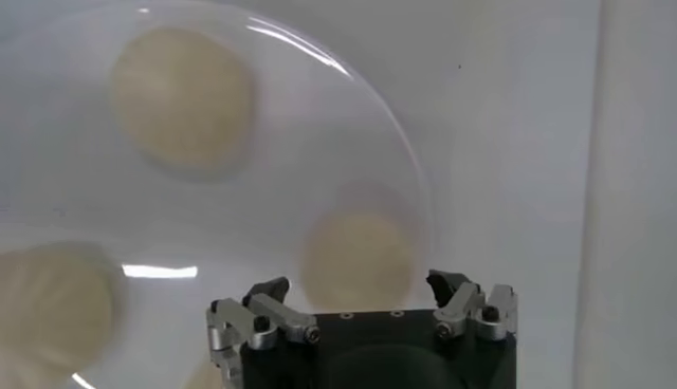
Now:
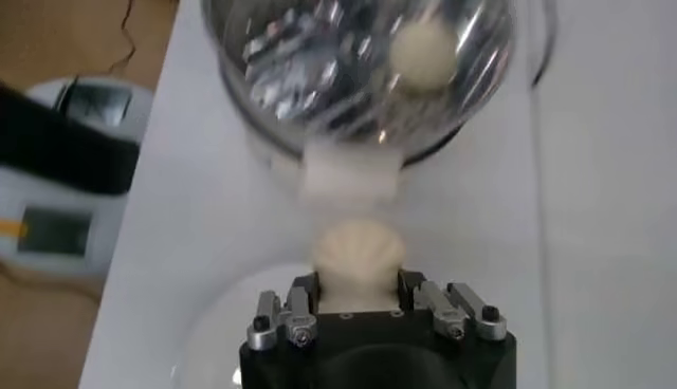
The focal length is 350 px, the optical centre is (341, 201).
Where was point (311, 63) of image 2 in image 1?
out of view
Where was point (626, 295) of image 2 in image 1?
out of view
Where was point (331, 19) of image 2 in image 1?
out of view
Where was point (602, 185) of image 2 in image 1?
out of view
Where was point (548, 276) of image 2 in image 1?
[604, 108]
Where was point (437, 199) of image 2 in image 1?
out of view
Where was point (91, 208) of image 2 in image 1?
out of view
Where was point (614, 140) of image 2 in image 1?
out of view
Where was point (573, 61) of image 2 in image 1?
out of view
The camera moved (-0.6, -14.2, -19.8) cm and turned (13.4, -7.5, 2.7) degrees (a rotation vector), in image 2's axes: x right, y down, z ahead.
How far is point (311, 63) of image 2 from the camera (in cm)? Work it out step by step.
Match in image 1: out of view, so can't triangulate
Estimated depth ≈ 37.9 cm
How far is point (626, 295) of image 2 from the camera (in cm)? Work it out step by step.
Match in image 1: out of view, so can't triangulate
Estimated depth ≈ 53.5 cm
